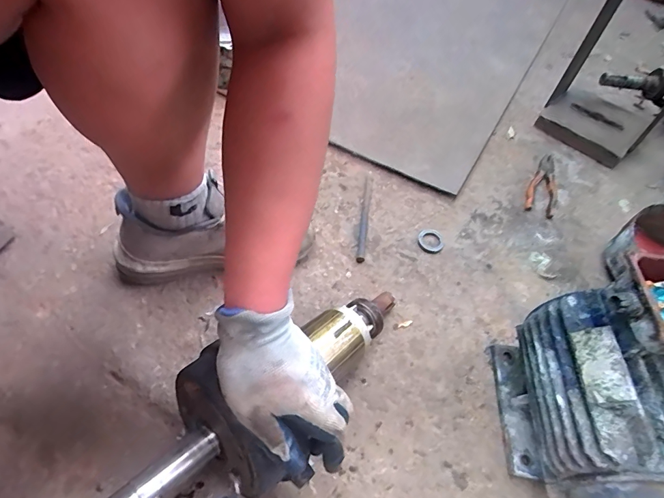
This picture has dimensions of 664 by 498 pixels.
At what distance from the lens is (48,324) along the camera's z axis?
551 millimetres

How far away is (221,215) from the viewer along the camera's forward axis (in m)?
0.552

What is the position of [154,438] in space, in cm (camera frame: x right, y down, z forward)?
(-21.8, 23.3, 48.2)

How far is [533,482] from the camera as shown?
0.494 m

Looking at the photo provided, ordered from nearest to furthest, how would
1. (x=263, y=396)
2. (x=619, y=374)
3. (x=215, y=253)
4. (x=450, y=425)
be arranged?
(x=263, y=396)
(x=619, y=374)
(x=450, y=425)
(x=215, y=253)

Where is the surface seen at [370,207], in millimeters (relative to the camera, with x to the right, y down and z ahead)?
(74, -78, 746)

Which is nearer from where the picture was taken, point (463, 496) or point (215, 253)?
point (463, 496)

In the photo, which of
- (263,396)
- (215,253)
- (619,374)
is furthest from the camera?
(215,253)

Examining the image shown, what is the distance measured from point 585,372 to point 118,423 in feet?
1.794

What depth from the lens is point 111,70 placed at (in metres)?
0.266

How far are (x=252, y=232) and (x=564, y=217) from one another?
0.666 meters

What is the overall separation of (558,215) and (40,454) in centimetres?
87.8

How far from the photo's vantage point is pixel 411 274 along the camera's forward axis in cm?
67.7

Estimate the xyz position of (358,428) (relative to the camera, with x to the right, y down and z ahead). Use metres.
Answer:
(0.034, 0.231, 0.507)

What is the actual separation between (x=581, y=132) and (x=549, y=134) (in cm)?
6.3

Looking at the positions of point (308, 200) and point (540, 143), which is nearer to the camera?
point (308, 200)

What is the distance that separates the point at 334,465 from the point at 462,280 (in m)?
0.396

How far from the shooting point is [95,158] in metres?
0.770

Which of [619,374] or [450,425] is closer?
[619,374]

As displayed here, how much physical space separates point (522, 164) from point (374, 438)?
2.190 ft

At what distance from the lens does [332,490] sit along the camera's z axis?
0.462 m

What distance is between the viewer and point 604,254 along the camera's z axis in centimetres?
70.1

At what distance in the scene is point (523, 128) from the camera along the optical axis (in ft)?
3.075
